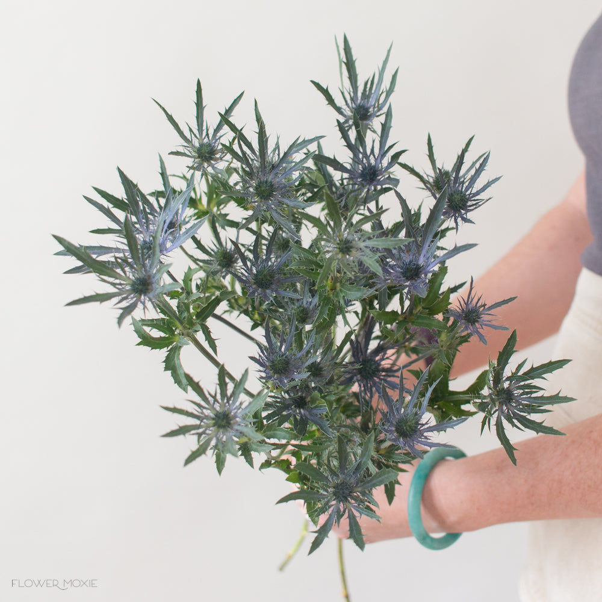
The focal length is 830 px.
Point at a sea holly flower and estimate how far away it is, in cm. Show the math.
Position in the image: (147, 217)
Opposite edges: (93, 230), (204, 217)
Size in the image = sqrt((204 - 93)^2 + (230 - 217)^2) = 112 px
Real size: about 6.8 cm
Distance = focal length * real size / size in the image = 830 * 6.8 / 112 = 50.4 cm
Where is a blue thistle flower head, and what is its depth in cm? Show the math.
Position in the image: (269, 176)
Opposite edges: (256, 101), (293, 237)
Size in the image = sqrt((293 - 256)^2 + (237 - 101)^2) = 141 px
Real size: about 8.7 cm
Distance = focal length * real size / size in the image = 830 * 8.7 / 141 = 51.2 cm
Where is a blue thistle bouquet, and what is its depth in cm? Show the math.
Position in the image: (312, 300)
Opposite edges: (160, 105), (514, 459)
Size in the image = sqrt((514 - 160)^2 + (459 - 105)^2) = 501 px
Real size: about 31.7 cm
Distance = focal length * real size / size in the image = 830 * 31.7 / 501 = 52.5 cm
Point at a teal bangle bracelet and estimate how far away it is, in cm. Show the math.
Position in the image: (417, 498)
Opposite edges: (424, 546), (433, 449)
Size in the image = sqrt((433 - 424)^2 + (546 - 449)^2) = 97 px
Real size: about 8.1 cm
Distance = focal length * real size / size in the image = 830 * 8.1 / 97 = 69.3 cm
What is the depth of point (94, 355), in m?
0.93
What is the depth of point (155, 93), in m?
0.86
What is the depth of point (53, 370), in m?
0.91
